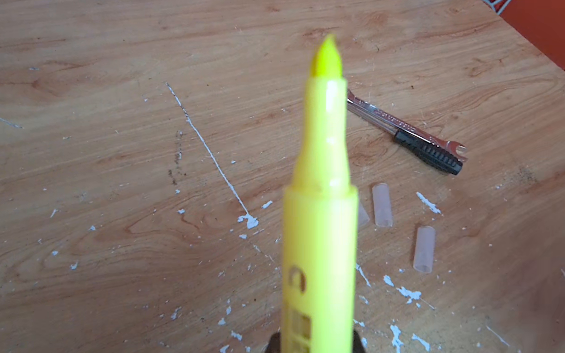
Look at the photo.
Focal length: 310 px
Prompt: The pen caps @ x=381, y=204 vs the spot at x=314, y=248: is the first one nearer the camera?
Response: no

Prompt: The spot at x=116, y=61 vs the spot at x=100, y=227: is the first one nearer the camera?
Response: no

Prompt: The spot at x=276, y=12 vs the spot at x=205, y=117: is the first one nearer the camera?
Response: no

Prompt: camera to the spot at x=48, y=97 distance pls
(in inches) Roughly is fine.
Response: approx. 12 inches

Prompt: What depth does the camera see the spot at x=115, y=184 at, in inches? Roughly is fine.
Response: approx. 11 inches

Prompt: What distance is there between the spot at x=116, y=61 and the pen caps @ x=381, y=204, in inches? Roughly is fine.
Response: approx. 12 inches

